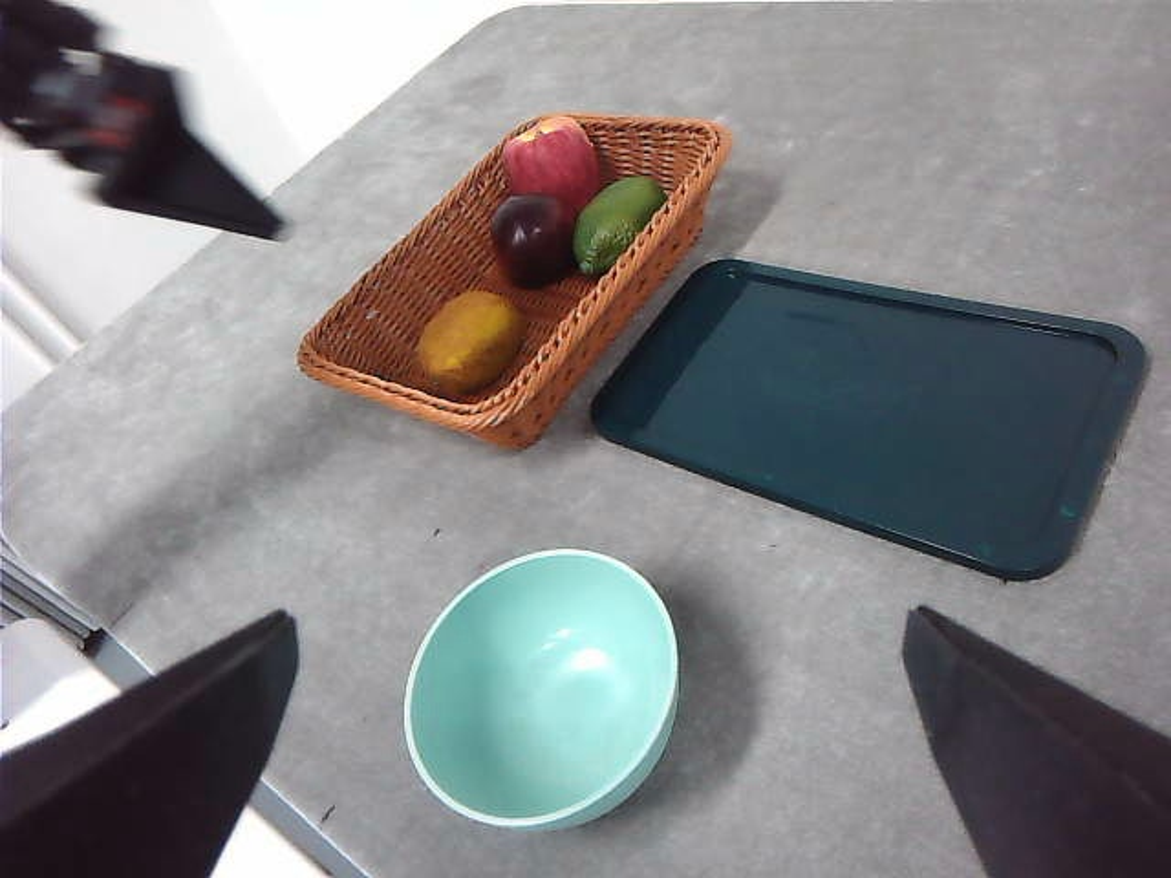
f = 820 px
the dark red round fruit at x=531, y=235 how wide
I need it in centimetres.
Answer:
5.4cm
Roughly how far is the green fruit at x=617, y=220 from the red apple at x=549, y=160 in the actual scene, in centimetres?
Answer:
8.6cm
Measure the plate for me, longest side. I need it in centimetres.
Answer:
26.8cm
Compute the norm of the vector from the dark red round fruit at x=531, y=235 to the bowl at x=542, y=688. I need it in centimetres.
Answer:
30.3cm
